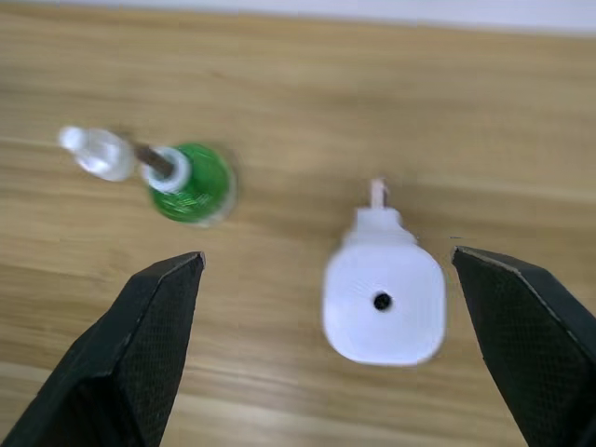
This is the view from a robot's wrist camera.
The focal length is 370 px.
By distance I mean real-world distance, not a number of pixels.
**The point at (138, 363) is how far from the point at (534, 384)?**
about 0.07 m

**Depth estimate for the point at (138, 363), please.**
about 0.06 m

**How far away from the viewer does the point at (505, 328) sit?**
about 0.08 m

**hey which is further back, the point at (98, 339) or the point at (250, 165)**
the point at (250, 165)

